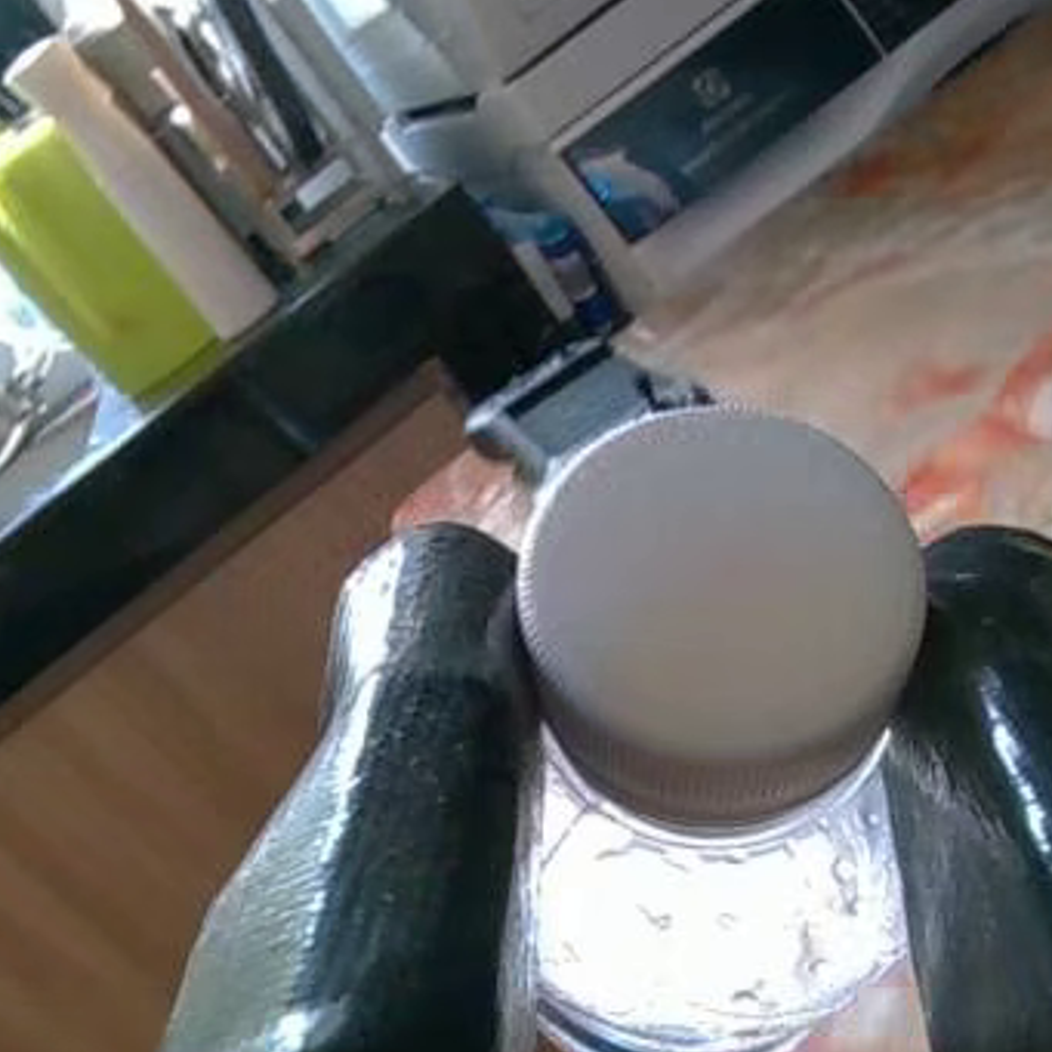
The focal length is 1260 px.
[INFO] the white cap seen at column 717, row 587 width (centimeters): 3
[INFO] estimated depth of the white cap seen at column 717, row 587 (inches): 3
